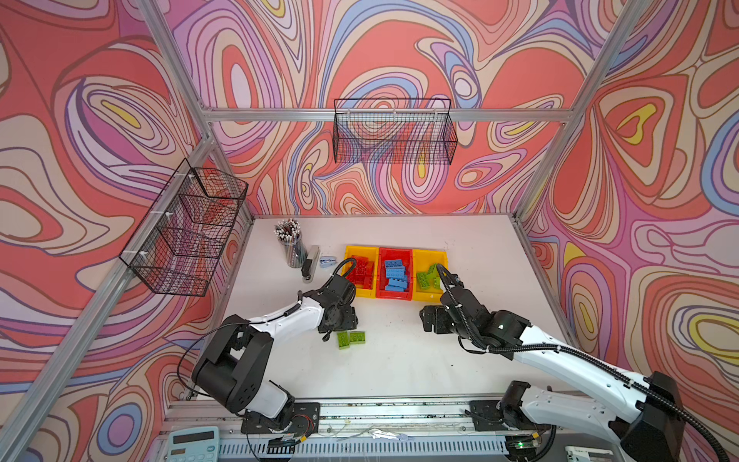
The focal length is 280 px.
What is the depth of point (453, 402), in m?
0.781
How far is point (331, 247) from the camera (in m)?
1.130
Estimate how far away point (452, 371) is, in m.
0.831
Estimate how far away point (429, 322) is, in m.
0.714
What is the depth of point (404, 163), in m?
1.107
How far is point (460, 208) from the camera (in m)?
1.282
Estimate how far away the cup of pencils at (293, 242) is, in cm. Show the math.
Edges: (283, 219), (303, 266)
True size ~ 19.1 cm
Apparent size = sqrt((303 - 283)**2 + (266 - 219)**2) = 51 px
Distance from the camera = focal length * true size / apparent size = 280 * 19.1 / 51 = 104.9 cm
